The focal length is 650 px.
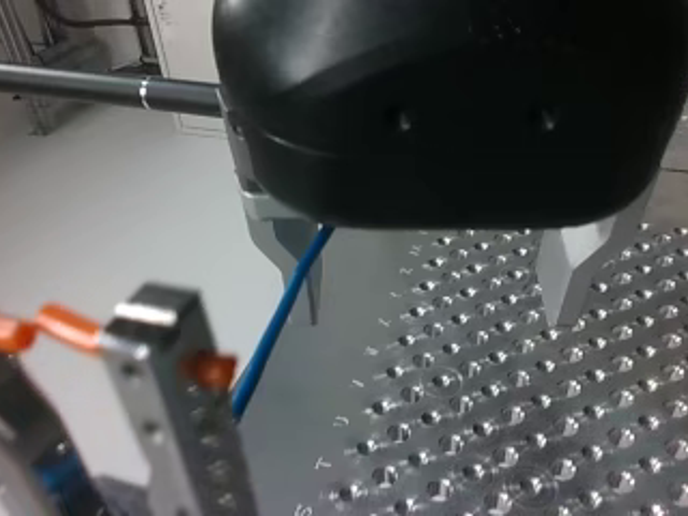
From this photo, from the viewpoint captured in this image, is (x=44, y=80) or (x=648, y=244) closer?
(x=648, y=244)

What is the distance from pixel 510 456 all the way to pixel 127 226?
1578 mm

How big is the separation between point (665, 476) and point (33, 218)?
177.9 cm

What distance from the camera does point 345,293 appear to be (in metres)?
0.315

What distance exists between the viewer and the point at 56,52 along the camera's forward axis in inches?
82.57

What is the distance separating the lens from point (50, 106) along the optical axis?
217.9 cm

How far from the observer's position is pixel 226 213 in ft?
5.591

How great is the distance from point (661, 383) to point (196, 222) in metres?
1.512

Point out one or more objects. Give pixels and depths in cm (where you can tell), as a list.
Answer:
- clip post (168, 396): 5.3 cm
- cable (280, 323)

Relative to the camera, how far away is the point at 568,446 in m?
0.235

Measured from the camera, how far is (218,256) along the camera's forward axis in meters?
1.560

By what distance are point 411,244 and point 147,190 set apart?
1.592 metres

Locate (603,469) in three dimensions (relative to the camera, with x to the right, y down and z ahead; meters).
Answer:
(0.092, 0.075, 0.226)

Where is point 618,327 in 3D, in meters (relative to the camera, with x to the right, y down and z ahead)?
(0.122, 0.031, 0.285)

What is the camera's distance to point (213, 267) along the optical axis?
1532 millimetres

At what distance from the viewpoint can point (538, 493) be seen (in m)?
0.220

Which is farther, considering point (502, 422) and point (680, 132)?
point (680, 132)

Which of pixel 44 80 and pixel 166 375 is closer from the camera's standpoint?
pixel 166 375
